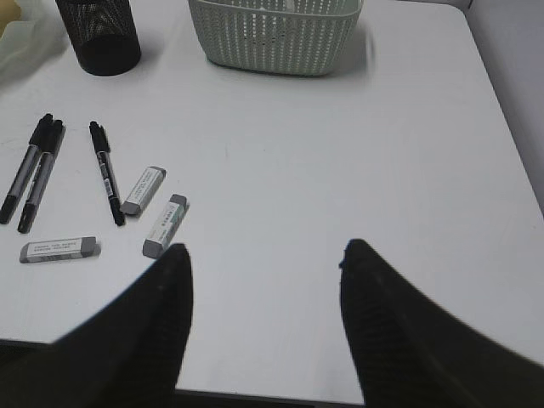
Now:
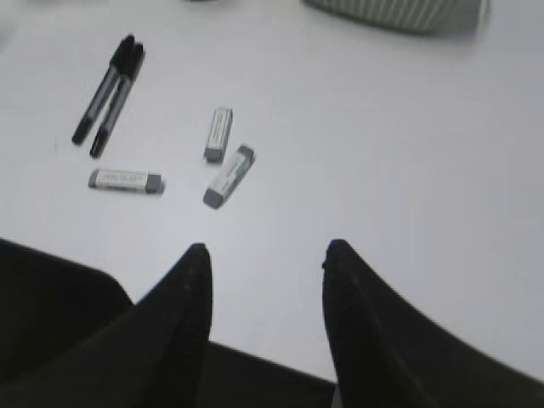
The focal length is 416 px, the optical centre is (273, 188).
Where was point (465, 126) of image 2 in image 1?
[372, 145]
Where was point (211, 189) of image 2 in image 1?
[149, 240]
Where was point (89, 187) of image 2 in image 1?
[21, 262]
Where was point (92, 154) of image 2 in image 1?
[20, 230]
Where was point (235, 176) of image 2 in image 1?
[171, 223]
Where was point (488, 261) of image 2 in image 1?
[417, 256]
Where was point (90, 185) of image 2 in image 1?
[22, 260]
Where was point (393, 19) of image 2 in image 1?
[293, 67]
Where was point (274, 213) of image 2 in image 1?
[215, 252]
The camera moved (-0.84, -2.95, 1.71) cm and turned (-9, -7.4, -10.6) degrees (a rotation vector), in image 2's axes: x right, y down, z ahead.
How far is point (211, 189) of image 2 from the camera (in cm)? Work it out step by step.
In image 1: (149, 240)
Lens distortion: small
Corrected for the turn = (149, 240) rotated by (9, 7.4, 10.6) degrees = (205, 156)
Shift in y = 156 - 189 = -33 px
Pixels from centre = 156 - 188 = -32 px
Depth = (focal length · move down - pixels from centre · move ahead) / shift = (416 · (-2.95) - (-32) · 1.71) / (-33) = (-1227.2 - (-54.72)) / (-33) = -1172.48 / (-33) = 35.5 cm
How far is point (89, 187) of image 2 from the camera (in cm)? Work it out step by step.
In image 1: (21, 262)
Lens distortion: small
Corrected for the turn = (21, 262) rotated by (9, 7.4, 10.6) degrees = (88, 154)
Shift in y = 154 - 187 = -33 px
Pixels from centre = 154 - 188 = -34 px
Depth = (focal length · move down - pixels from centre · move ahead) / shift = (416 · (-2.95) - (-34) · 1.71) / (-33) = (-1227.2 - (-58.14)) / (-33) = -1169.06 / (-33) = 35.4 cm
